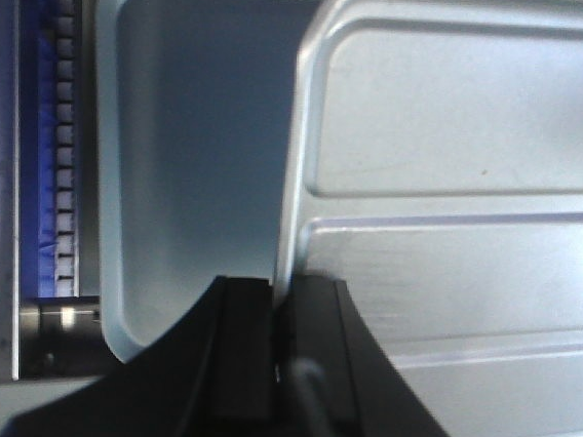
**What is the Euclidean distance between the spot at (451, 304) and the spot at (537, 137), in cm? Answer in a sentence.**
I get 5.3 centimeters.

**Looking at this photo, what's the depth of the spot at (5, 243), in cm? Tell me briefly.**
28.4 centimeters from the camera.

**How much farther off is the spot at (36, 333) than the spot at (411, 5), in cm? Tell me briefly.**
Just about 17.6 centimeters.

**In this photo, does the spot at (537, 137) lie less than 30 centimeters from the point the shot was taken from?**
yes

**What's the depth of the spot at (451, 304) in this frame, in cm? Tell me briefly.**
Somewhere near 15.4 centimeters.

